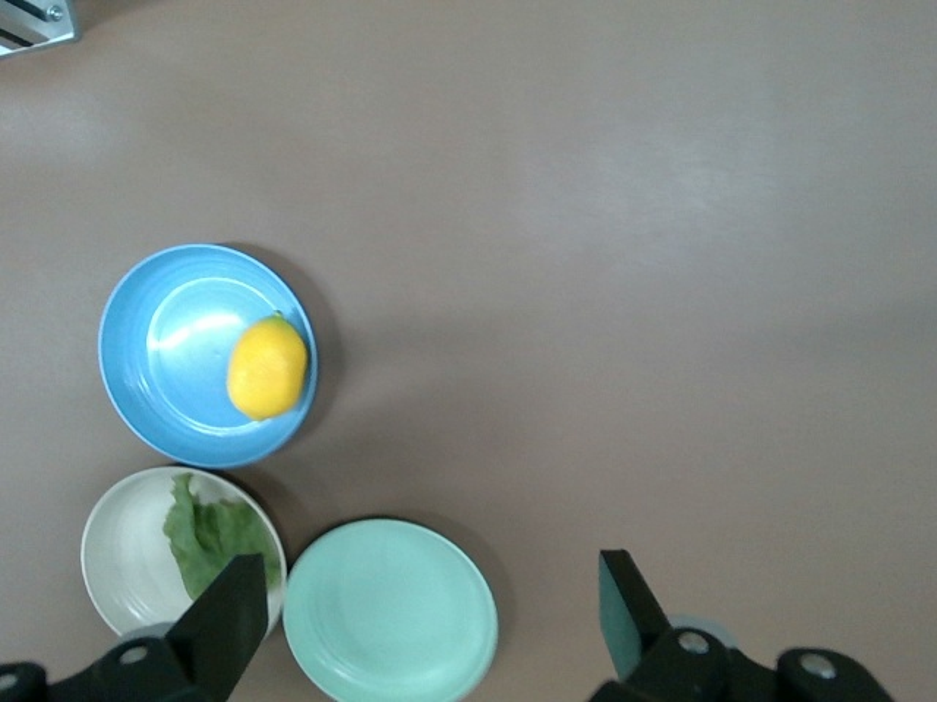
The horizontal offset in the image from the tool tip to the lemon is 0.148 metres left.
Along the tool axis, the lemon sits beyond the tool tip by 0.293 metres.
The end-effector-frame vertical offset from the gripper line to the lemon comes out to 0.015 metres up.
